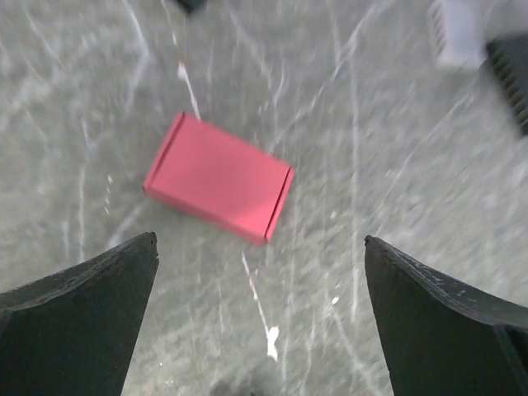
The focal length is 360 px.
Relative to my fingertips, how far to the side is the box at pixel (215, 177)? left by 5.2 centimetres
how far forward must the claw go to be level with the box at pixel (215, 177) 15.3 centimetres
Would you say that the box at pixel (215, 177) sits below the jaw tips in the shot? no
